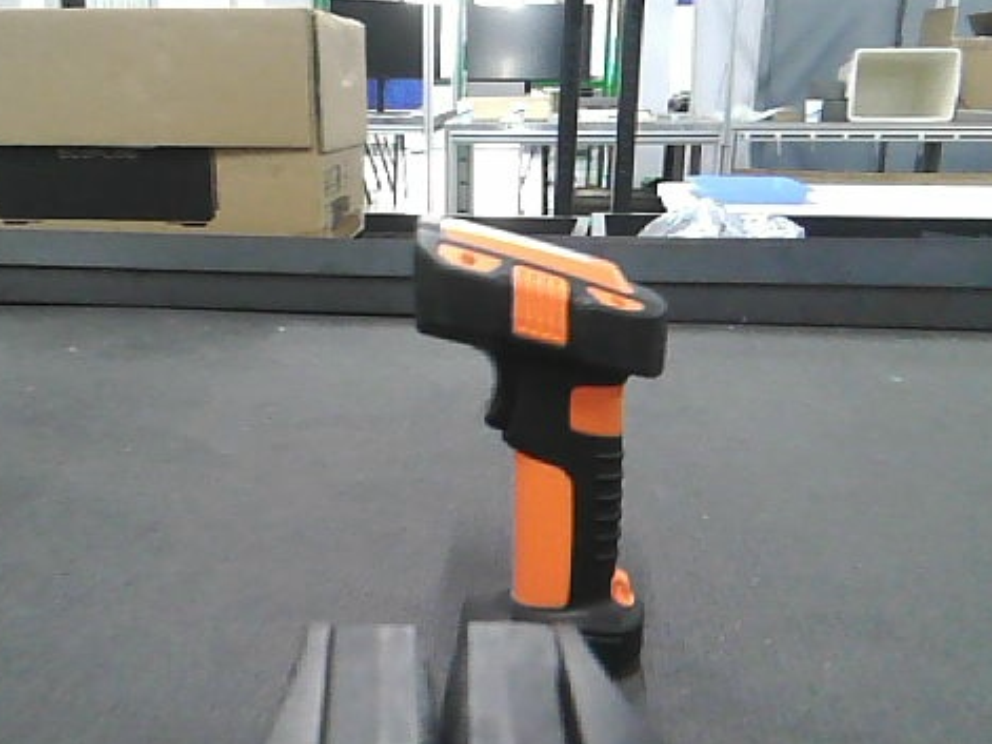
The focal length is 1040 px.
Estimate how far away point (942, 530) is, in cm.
57.4
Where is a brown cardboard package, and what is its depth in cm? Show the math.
Location: (236, 102)
Edges: (111, 11), (111, 228)
Span in the image = 228 - 11 = 217 px
Real span ≈ 21.7 cm
Distance from the camera = focal length × real span / span in the image = 1040 × 21.7 / 217 = 104.0 cm
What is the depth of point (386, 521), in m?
0.592
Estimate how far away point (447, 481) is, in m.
0.648
